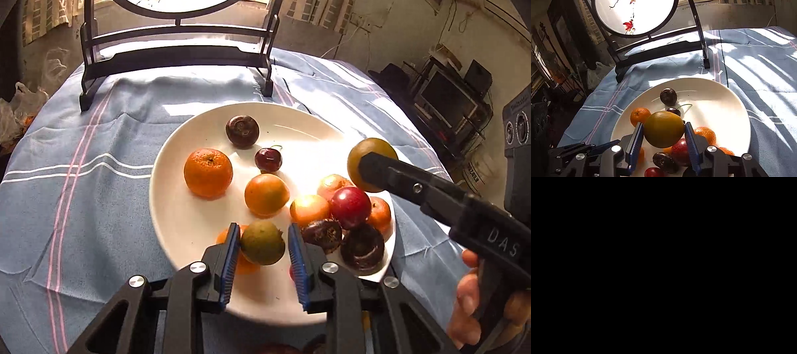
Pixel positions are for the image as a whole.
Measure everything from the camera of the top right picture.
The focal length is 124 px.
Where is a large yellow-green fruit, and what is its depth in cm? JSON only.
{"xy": [664, 128], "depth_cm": 11.0}
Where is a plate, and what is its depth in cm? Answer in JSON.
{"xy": [714, 110], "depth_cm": 21.9}
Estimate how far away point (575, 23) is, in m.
1.051
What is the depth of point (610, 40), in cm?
43.4
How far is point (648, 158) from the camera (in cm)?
20.1
